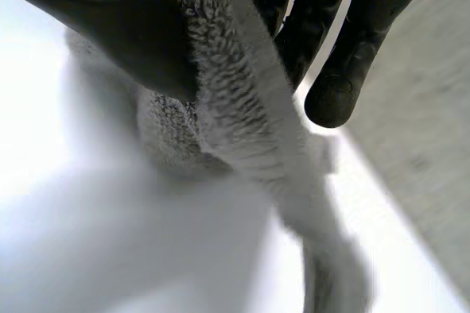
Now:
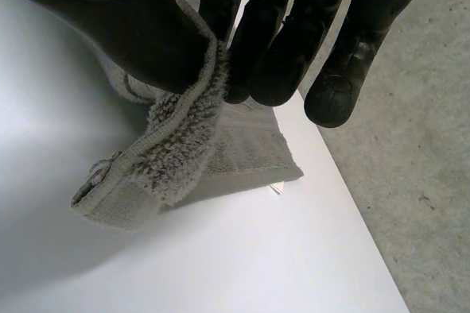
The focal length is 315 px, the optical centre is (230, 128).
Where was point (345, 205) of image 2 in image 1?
[439, 288]
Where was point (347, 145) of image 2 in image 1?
[427, 214]
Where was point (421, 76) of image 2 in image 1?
out of view
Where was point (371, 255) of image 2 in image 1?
out of view
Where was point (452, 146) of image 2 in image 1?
out of view
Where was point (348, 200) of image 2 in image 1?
[441, 280]
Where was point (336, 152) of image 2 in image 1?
[415, 222]
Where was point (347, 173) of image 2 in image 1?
[433, 246]
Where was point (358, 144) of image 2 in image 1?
[440, 212]
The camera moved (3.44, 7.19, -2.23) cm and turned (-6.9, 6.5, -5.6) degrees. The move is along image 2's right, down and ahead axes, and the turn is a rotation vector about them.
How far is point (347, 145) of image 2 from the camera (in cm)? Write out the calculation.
In image 1: (427, 214)
Lens distortion: small
Without the rotation = (427, 214) rotated by (6.9, -6.5, 5.6) degrees = (369, 186)
Disparity in y = 186 − 145 = 41 px
Pixels from centre = 186 − 128 = 58 px
Depth = (focal length × move down − pixels from centre × move ahead) ÷ disparity = (315 × 7.19 − 58 × (-2.23)) ÷ 41 = (2264.85 − (-129.34)) ÷ 41 = 2394.19 ÷ 41 = 58.4 cm
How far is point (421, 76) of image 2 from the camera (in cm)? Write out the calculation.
In image 1: out of view, so can't triangulate
Depth ≈ 50.4 cm
